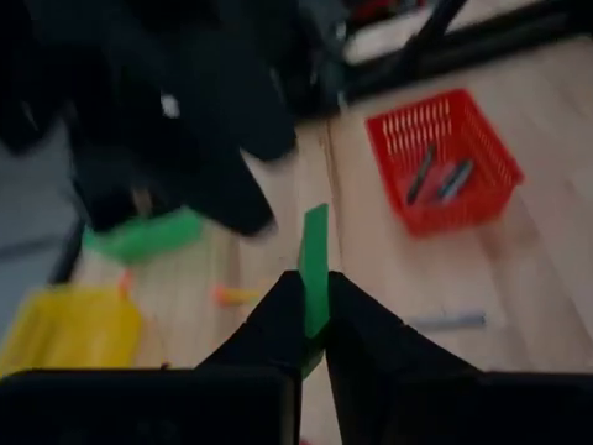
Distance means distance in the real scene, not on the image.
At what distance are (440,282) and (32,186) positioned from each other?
2.976 metres

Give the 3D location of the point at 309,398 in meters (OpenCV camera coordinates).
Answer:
(0.011, 0.153, 0.346)

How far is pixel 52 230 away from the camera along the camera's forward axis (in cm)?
220.6

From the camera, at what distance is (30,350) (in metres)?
0.454

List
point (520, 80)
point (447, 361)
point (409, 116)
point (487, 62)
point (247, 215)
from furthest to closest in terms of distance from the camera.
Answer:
point (487, 62), point (520, 80), point (409, 116), point (247, 215), point (447, 361)

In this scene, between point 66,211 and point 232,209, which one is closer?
point 232,209

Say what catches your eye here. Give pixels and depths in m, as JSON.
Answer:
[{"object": "green eraser", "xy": [314, 267], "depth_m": 0.103}]

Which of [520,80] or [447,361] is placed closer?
[447,361]

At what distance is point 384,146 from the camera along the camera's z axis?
1.544 feet

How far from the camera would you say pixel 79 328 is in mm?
484

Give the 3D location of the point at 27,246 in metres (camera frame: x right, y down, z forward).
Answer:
(-1.525, 0.137, 2.197)

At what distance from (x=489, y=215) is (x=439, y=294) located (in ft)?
0.304

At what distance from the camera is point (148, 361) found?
0.424 m

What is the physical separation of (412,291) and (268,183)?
245 millimetres

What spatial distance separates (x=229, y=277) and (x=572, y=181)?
0.365m

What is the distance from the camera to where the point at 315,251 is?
109 millimetres

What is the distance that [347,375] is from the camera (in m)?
0.078

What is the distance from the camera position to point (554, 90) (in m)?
0.470
